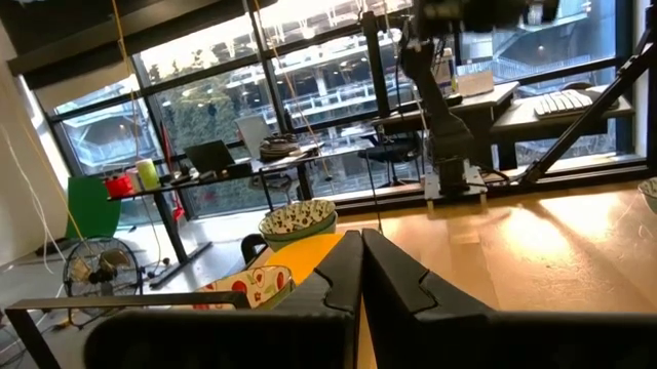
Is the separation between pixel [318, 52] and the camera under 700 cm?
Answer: yes
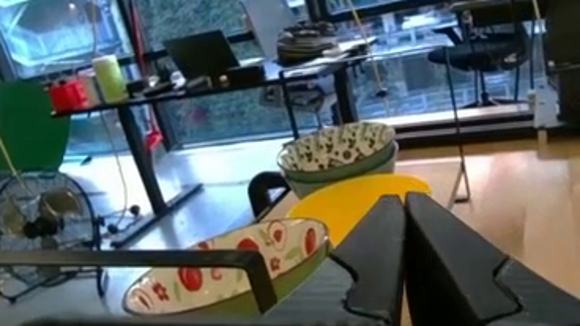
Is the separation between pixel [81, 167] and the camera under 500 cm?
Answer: yes
